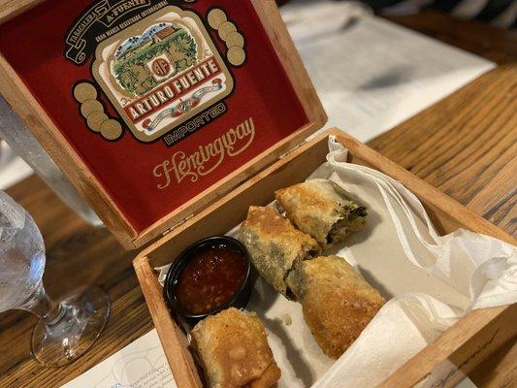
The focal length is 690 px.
Q1. will need to grip the glass stem located at (44, 307), how wide is it
In centimetres, please. Number only.
A1. 1.7

Q2. Tell me how wide the golden brown egg roll located at (334, 302) is. In centimetres, please. Number only.
A2. 4.7

Q3. Which is largest, the red dipping sauce located at (210, 278) or the cigar box hinge located at (177, 224)?
A3. red dipping sauce

Q4. Which has the lower depth value, the glass stem located at (44, 307) or the golden brown egg roll located at (334, 302)?
A4. golden brown egg roll

Q5. How far back from the lens is the cigar box hinge located at (177, 224) (centimetres)? Number only.
A5. 51.8

